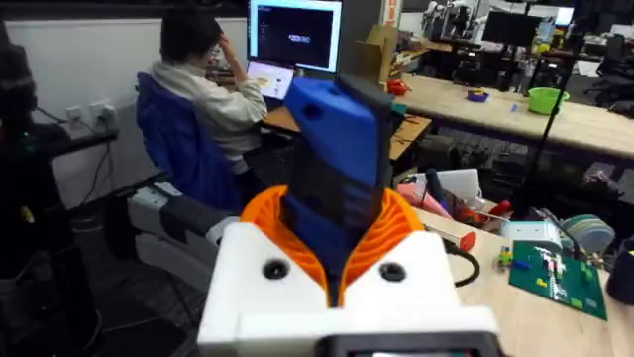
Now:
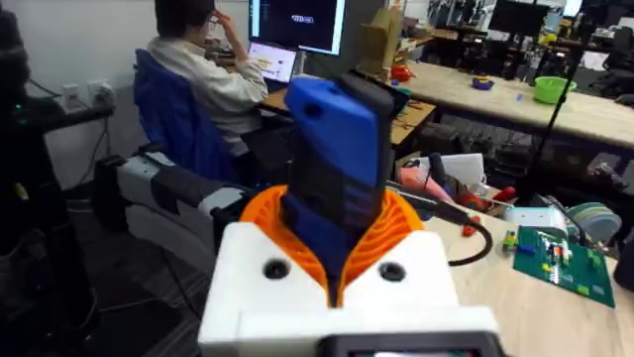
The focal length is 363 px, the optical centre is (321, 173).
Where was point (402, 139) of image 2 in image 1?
[400, 153]
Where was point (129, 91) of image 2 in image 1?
[132, 113]
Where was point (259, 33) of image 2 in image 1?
[257, 52]
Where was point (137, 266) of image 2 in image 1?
[140, 285]
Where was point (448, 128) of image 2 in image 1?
[445, 139]
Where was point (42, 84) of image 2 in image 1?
[48, 111]
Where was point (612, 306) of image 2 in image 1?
[605, 320]
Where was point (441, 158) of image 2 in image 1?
[437, 174]
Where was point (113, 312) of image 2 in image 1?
[117, 332]
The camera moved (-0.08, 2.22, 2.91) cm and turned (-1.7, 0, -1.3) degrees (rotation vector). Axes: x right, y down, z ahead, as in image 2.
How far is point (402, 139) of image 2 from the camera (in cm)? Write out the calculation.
In image 1: (400, 153)
Lens distortion: small
Corrected for the turn = (400, 153) rotated by (1.7, 0, 1.3) degrees = (401, 144)
Parallax in y = 144 − 139 = 5 px, too small to triangulate
Depth by eye ≈ 147.5 cm
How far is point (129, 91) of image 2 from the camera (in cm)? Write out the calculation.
In image 1: (132, 113)
Lens distortion: small
Corrected for the turn = (132, 113) rotated by (1.7, 0, 1.3) degrees = (132, 98)
Parallax in y = 98 − 91 = 7 px, too small to triangulate
Depth by eye ≈ 220.1 cm
